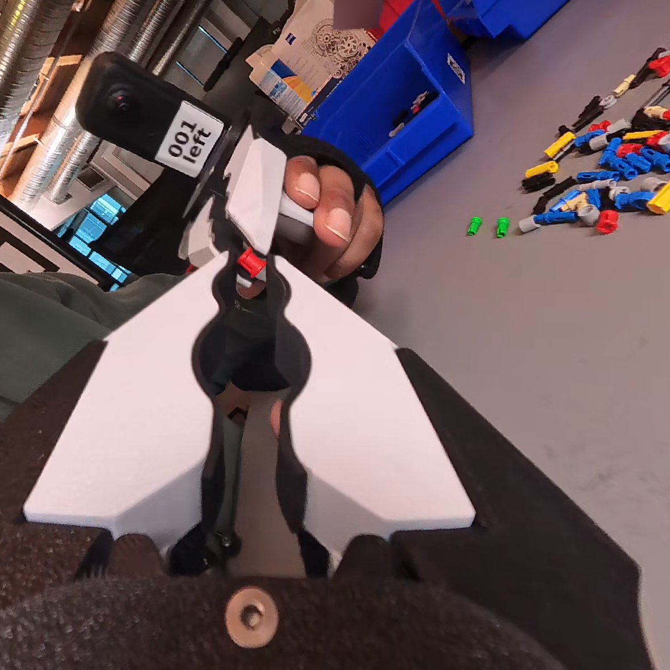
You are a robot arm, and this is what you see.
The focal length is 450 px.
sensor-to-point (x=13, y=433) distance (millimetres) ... 68
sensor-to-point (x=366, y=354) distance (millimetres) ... 95
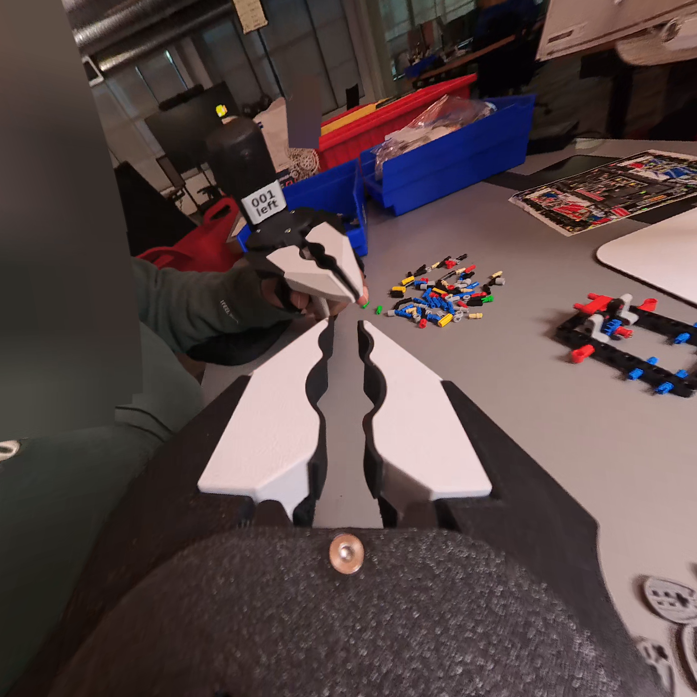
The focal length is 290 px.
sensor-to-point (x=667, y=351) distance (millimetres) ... 211
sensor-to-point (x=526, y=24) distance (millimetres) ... 2444
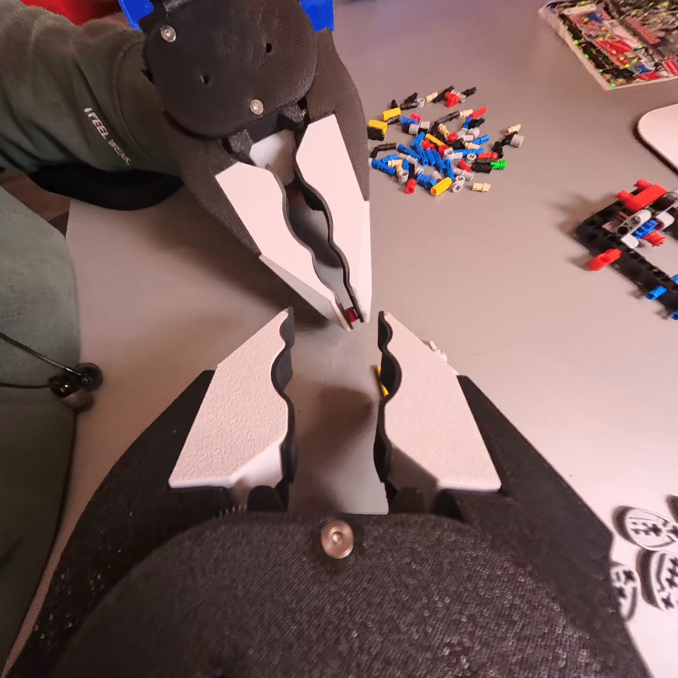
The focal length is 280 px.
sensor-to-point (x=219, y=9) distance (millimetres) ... 117
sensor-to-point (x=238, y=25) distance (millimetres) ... 119
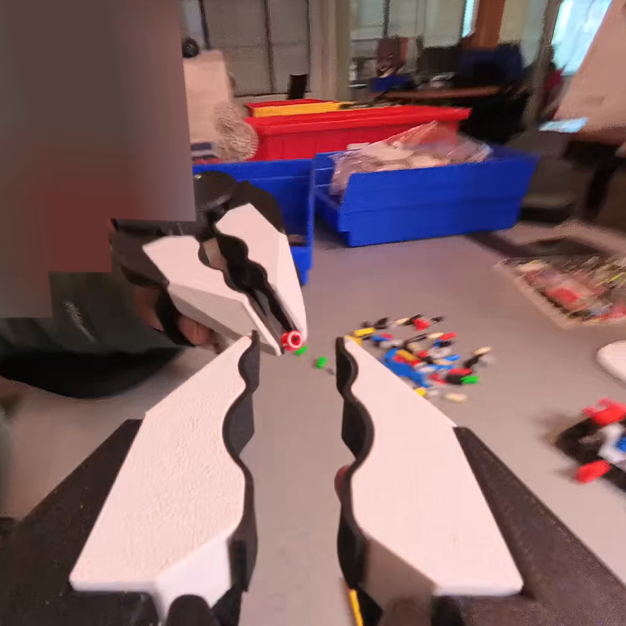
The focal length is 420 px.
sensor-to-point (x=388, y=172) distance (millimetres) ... 596
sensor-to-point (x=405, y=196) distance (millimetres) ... 620
